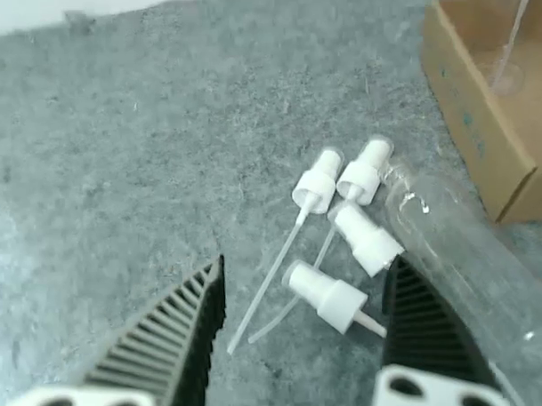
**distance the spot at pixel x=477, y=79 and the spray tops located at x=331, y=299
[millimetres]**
around 151 millimeters

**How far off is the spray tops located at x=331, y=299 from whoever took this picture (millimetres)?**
around 204 millimeters

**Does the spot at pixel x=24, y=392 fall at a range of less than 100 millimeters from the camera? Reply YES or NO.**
NO

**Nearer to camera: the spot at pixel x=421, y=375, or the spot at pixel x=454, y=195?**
the spot at pixel x=421, y=375

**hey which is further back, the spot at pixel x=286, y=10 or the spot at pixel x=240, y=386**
the spot at pixel x=286, y=10

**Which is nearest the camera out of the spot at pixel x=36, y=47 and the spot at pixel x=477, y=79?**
the spot at pixel x=477, y=79

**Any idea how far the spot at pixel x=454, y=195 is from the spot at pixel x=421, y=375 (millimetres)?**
around 193 millimeters

